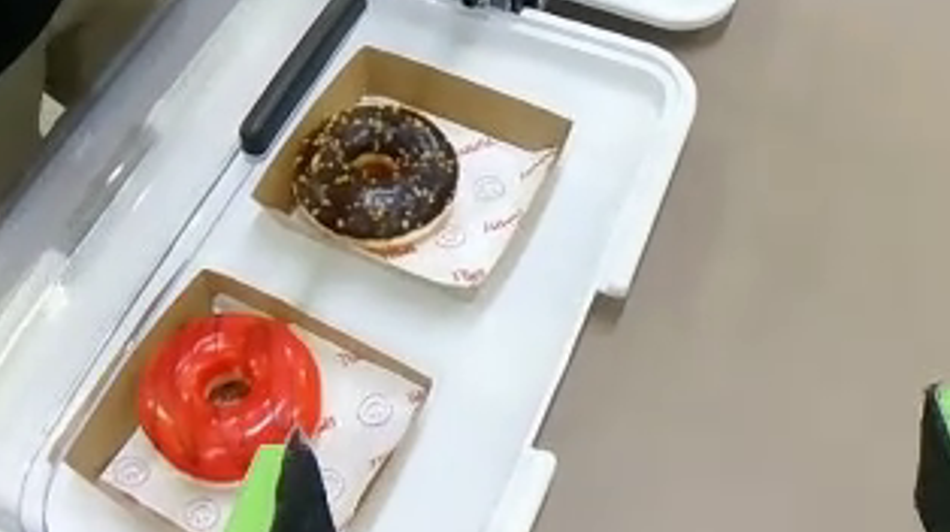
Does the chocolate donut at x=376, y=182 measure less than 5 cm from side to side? Nope.
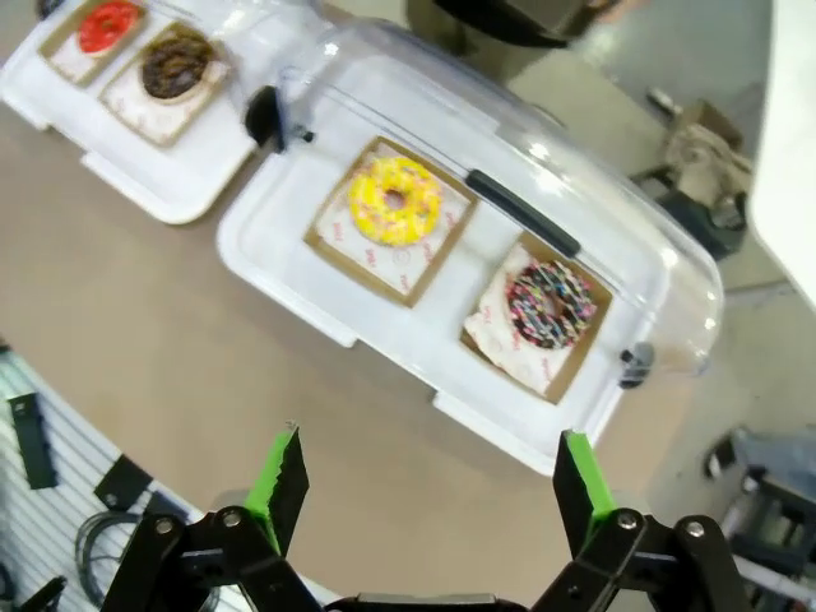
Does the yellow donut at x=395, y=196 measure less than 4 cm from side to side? Nope.
